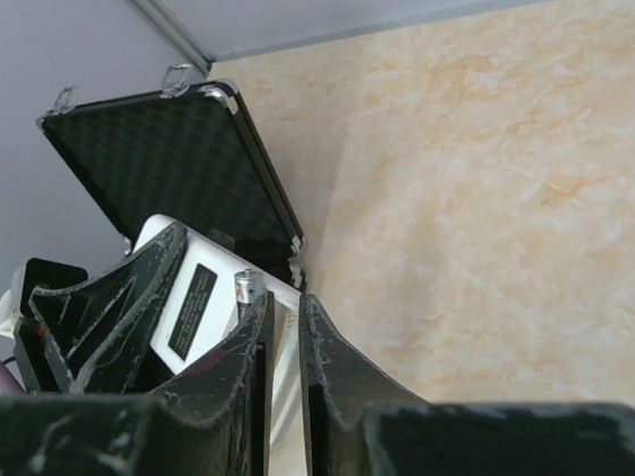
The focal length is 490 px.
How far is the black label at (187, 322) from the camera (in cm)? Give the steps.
Real size ≈ 3.6 cm
Edge pixels: (176, 353), (207, 269)
Apparent size = √((207 − 176)² + (353 − 269)²) = 90 px
Distance = focal length × real size ÷ apparent size = 490 × 3.6 ÷ 90 = 19.6 cm
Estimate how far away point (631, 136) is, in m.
0.457
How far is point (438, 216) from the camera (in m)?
0.522
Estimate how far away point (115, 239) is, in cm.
76.5
